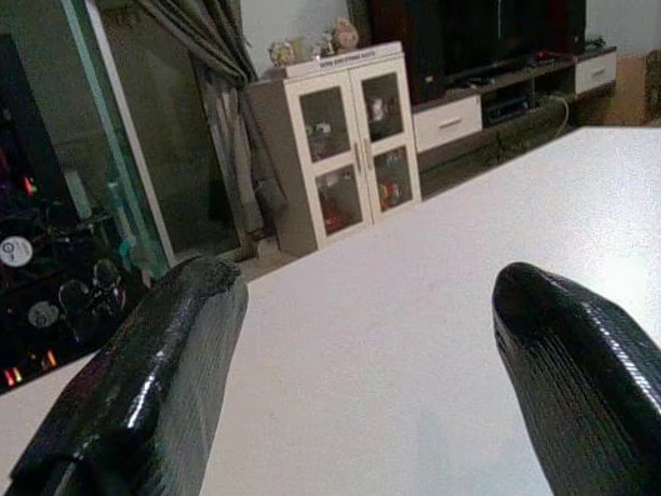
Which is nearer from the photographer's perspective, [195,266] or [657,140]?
[195,266]

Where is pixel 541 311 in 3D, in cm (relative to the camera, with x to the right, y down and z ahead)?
(3.3, 1.0, 8.1)

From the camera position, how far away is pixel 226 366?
9.3 centimetres

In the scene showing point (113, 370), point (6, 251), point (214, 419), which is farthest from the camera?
point (6, 251)

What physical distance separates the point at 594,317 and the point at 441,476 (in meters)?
0.259

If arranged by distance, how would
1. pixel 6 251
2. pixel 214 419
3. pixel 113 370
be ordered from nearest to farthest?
pixel 113 370 < pixel 214 419 < pixel 6 251

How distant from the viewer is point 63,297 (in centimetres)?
79.9

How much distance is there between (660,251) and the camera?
19.70 inches

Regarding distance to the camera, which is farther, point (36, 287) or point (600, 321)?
point (36, 287)

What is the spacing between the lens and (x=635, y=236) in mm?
539

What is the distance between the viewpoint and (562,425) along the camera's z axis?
7.6 centimetres

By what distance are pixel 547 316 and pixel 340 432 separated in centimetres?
29.5

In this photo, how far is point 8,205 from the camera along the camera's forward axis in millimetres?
825

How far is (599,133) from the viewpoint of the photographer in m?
0.955

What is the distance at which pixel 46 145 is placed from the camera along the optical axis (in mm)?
925

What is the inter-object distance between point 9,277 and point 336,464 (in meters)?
0.675

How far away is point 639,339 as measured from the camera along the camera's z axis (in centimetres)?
6.9

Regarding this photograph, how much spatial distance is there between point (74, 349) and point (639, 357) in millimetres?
893

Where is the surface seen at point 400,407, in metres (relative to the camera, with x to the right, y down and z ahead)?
(0.049, 0.112, 0.362)

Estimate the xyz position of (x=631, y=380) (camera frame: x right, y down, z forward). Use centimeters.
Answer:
(3.7, 1.6, 6.3)

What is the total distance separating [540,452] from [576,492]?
0.012 metres

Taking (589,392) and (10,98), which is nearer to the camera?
(589,392)
